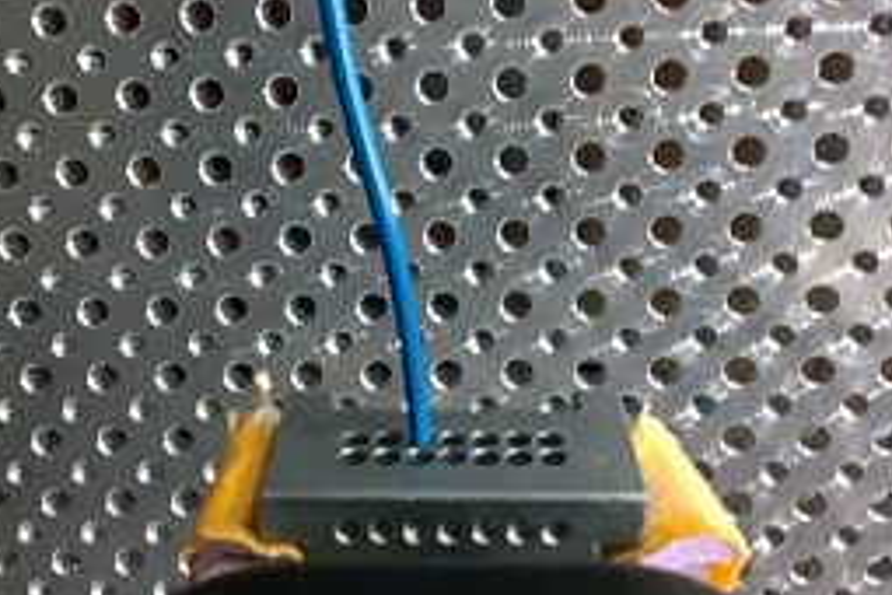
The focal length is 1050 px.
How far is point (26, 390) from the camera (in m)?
0.310
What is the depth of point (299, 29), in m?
0.272
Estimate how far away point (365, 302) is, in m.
0.296
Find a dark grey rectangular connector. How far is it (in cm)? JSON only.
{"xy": [522, 488], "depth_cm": 11.1}
